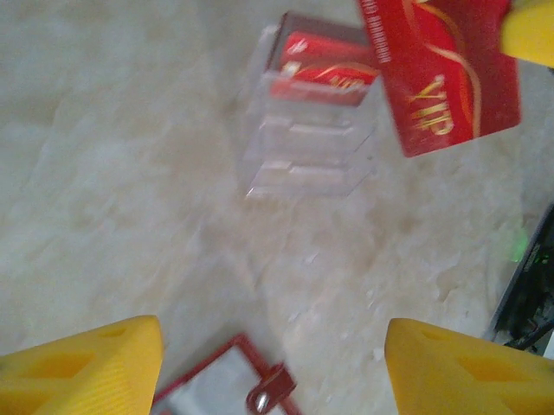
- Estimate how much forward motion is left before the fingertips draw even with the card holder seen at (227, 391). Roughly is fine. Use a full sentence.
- Along where the gripper points, the separation between its tips and the card holder seen at (227, 391) is 110 mm.
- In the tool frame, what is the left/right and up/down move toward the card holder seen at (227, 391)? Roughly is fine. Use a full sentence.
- To line the gripper up with the card holder seen at (227, 391), it should move 37 mm to the left and 177 mm down.
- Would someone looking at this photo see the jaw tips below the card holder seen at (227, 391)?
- No.
